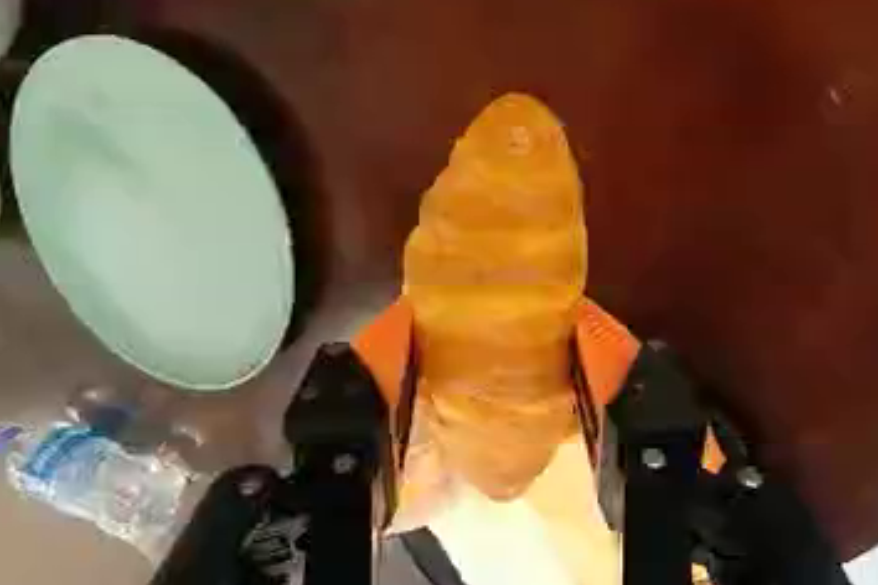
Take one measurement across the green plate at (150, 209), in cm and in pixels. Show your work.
True span ≈ 25.3 cm
Opposite edges: (59, 48), (247, 378)
Apparent span = √((247 − 59)² + (378 − 48)²) = 380 px
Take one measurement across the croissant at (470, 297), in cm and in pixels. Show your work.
True span ≈ 5.0 cm
Opposite edges: (407, 297), (581, 297)
Apparent span = 581 − 407 = 174 px
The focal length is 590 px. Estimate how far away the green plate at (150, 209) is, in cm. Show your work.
Depth = focal length × true span / apparent span = 590 × 25.3 / 380 = 39.3 cm
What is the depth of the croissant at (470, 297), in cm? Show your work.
Depth = focal length × true span / apparent span = 590 × 5.0 / 174 = 17.0 cm
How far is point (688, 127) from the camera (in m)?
0.275
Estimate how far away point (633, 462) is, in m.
0.126
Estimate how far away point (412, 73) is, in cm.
31.8
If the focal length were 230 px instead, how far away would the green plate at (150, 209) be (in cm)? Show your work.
Depth = focal length × true span / apparent span = 230 × 25.3 / 380 = 15.3 cm
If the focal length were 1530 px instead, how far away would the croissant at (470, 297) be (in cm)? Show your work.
Depth = focal length × true span / apparent span = 1530 × 5.0 / 174 = 44.0 cm
